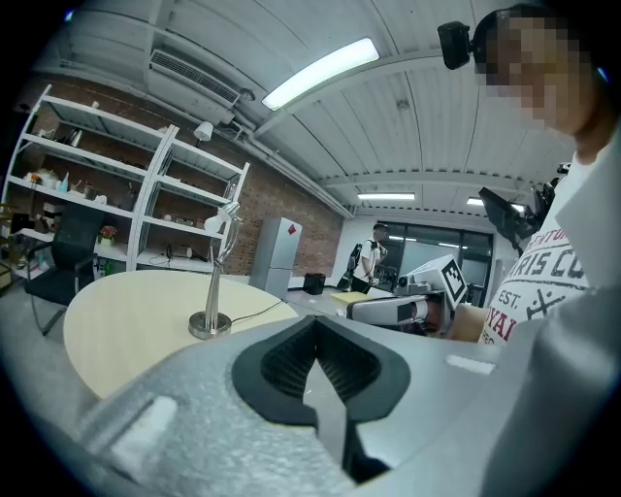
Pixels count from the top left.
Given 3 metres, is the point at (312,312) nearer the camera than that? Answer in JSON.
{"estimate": true}
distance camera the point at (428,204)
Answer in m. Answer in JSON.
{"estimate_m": 3.02}
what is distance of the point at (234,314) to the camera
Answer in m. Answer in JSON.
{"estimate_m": 0.56}
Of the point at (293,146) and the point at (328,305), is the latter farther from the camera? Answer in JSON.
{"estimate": true}
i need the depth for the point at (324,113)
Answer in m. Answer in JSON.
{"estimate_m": 1.49}
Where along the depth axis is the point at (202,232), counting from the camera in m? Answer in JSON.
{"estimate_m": 1.39}
